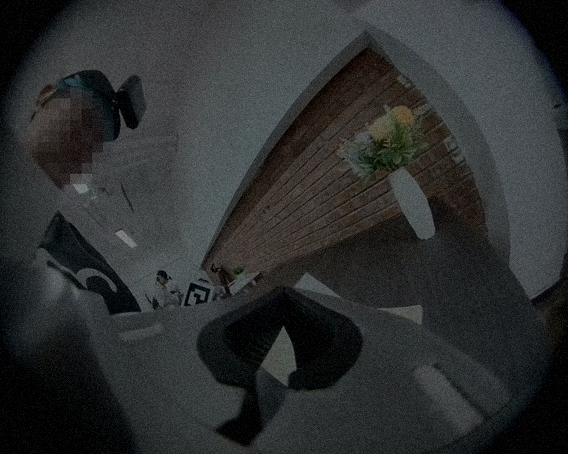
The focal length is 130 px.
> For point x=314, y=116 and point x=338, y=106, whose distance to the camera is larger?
Point x=314, y=116.
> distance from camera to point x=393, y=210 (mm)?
Roughly 509 millimetres.
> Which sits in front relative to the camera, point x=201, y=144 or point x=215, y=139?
Point x=215, y=139.
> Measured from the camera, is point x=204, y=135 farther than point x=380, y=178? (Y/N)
Y.
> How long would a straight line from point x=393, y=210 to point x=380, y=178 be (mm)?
Roughly 158 millimetres.
